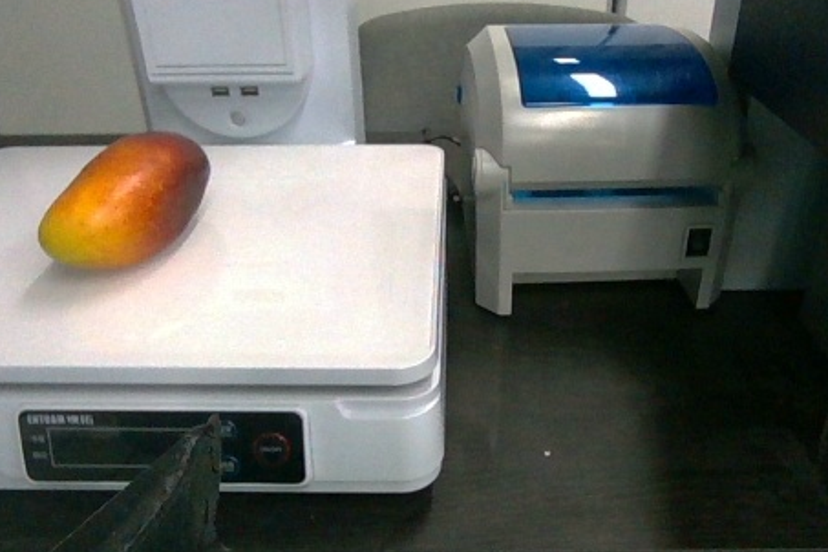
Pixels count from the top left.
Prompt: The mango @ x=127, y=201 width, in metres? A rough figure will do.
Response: Best guess: 0.06 metres.

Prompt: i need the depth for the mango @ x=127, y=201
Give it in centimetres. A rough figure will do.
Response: 38 centimetres or so.

